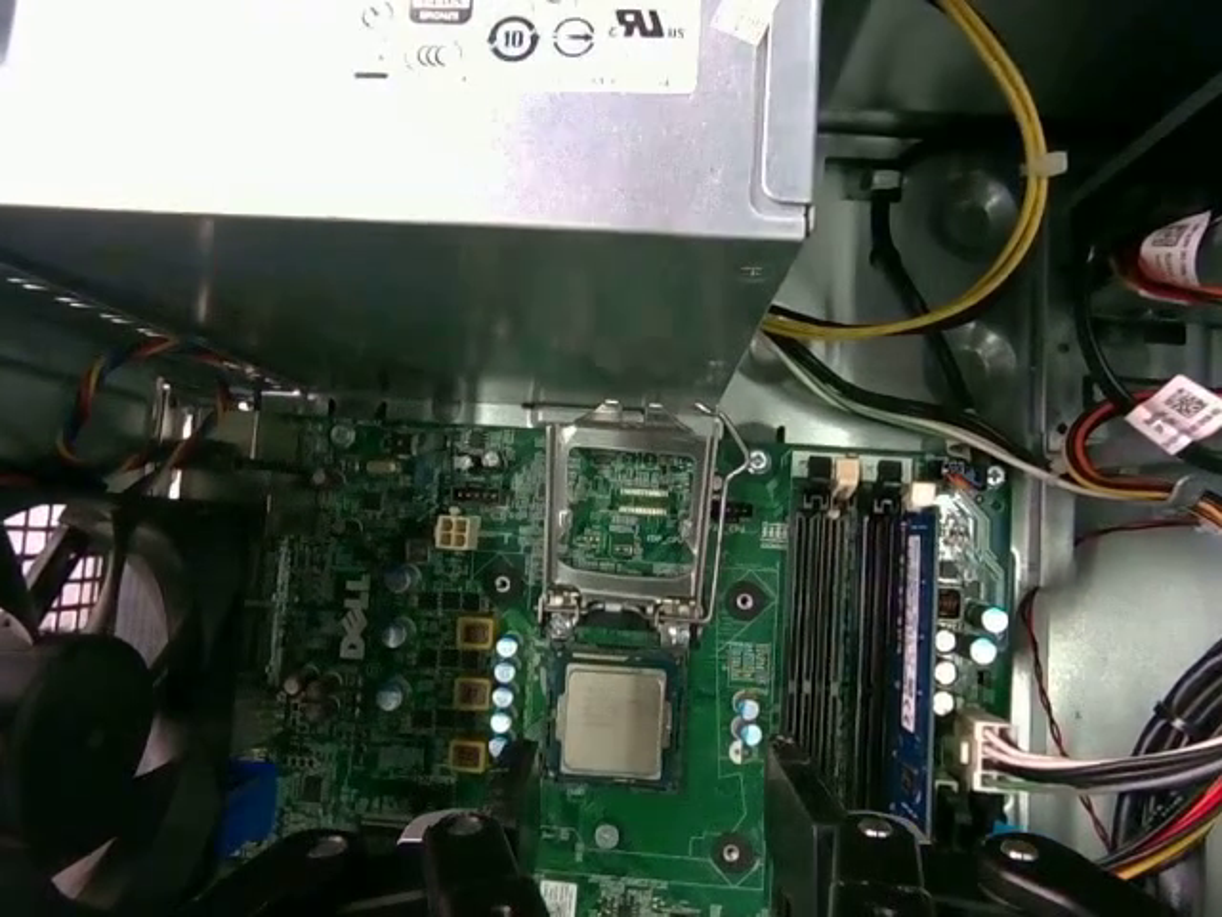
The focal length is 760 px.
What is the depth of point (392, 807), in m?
0.23
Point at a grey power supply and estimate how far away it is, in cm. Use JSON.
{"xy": [384, 213], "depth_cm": 10.2}
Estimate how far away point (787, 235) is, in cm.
9.8
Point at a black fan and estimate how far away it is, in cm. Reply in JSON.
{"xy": [77, 726], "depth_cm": 13.8}
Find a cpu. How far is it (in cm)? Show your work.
Position in the image: (615, 723)
Edge pixels: (609, 777), (615, 668)
Apparent size = √((615 - 609)² + (777 - 668)²) = 109 px
Actual size ≈ 3.3 cm
Distance = focal length · actual size / apparent size = 760 · 3.3 / 109 = 23.0 cm
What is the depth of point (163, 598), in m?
0.17
